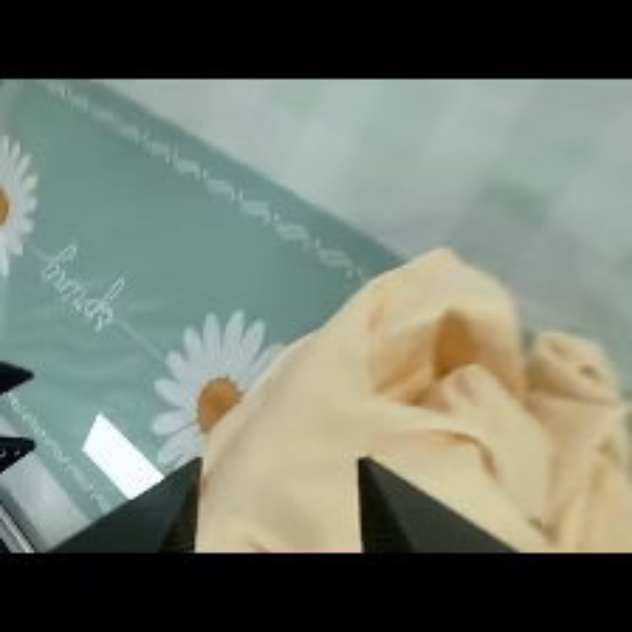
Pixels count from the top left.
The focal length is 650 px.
Query: I want to know how far the spot at pixel 210,235 is from the camera.
Result: 43.5 cm.
Query: How far off is the spot at pixel 481,517 from whoever took this picture?
Result: 25.9 cm.
Query: From where this photo was taken, how far away is the spot at pixel 128,376?
Result: 47.6 cm.
Query: what is distance between the spot at pixel 210,235 and the spot at pixel 100,526
Result: 31.6 cm.
Query: Is the spot at pixel 100,526 farther from the camera than the spot at pixel 382,472, or is it the other way around?
Result: The spot at pixel 382,472.
Query: Can you tell how far the spot at pixel 317,148 is from the camera?
Result: 38.5 cm.
Query: Next, the distance between the spot at pixel 382,472 and the spot at pixel 66,263.
Result: 41.6 cm.
